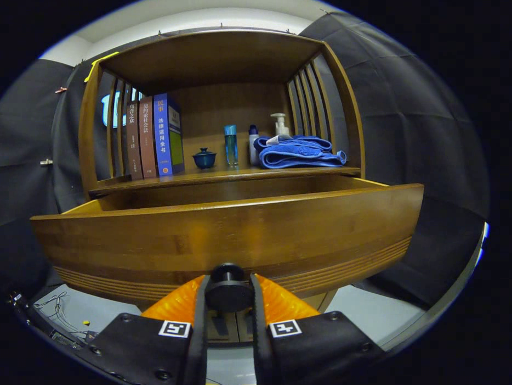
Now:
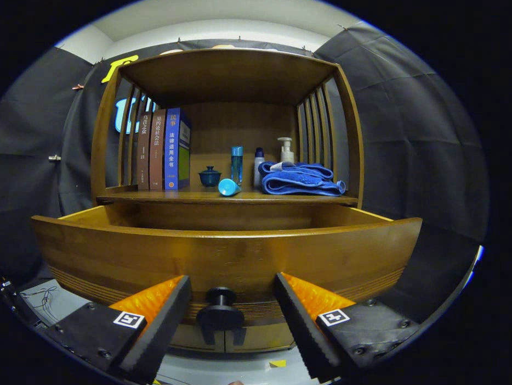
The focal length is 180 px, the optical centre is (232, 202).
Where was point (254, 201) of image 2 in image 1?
[253, 176]
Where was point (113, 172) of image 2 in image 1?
[104, 165]
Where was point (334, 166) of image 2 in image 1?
[332, 139]
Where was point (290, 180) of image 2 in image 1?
[288, 153]
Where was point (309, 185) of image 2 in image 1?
[308, 157]
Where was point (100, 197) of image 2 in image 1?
[93, 191]
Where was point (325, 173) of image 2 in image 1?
[323, 144]
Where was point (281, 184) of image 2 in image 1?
[279, 158]
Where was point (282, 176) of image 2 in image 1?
[280, 149]
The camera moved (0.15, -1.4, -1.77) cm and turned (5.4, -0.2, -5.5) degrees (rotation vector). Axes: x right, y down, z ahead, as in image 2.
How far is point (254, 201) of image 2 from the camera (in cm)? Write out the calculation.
Match in image 1: (253, 176)
Lens distortion: small
Without the rotation = (253, 176) rotated by (-5.4, 0.2, 5.5) degrees = (255, 195)
Parallax in y = 195 − 201 = -6 px, too small to triangulate
Estimated depth ≈ 29.9 cm
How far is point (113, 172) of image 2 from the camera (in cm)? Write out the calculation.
Match in image 1: (104, 165)
Lens distortion: too large to triangulate
Estimated depth ≈ 92.6 cm
